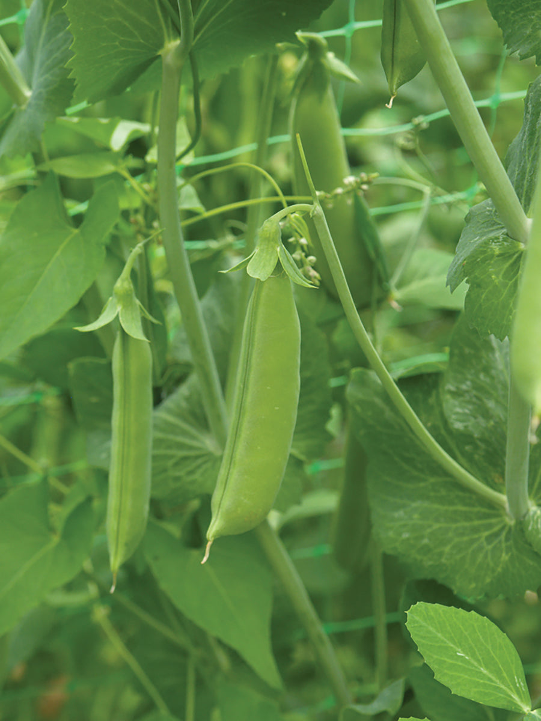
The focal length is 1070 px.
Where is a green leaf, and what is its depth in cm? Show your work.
Pixel: (220, 592)
Endpoints: (152, 523), (281, 684)
Size in pixels = √((281 - 152)² + (684 - 523)²) = 206 px
True size ≈ 6.4 cm
Distance from the camera = focal length × true size / size in pixels = 1070 × 6.4 / 206 = 33.2 cm
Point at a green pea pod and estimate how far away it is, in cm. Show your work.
Pixel: (260, 410)
Endpoints: (202, 562), (282, 271)
Size in pixels = √((282 - 202)² + (562 - 271)²) = 302 px
True size ≈ 7.1 cm
Distance from the camera = focal length × true size / size in pixels = 1070 × 7.1 / 302 = 25.2 cm
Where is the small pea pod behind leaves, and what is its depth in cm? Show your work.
Pixel: (331, 175)
Endpoints: (303, 36), (361, 305)
Size in pixels = √((361 - 303)² + (305 - 36)²) = 275 px
True size ≈ 8.5 cm
Distance from the camera = focal length × true size / size in pixels = 1070 × 8.5 / 275 = 33.1 cm
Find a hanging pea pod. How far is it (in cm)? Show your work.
Pixel: (127, 422)
Endpoints: (112, 590), (141, 244)
Size in pixels = √((141 - 112)² + (590 - 244)²) = 347 px
True size ≈ 9.0 cm
Distance from the camera = focal length × true size / size in pixels = 1070 × 9.0 / 347 = 27.8 cm
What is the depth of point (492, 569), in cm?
29.7
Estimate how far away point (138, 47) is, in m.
0.273
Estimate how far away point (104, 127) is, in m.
0.330
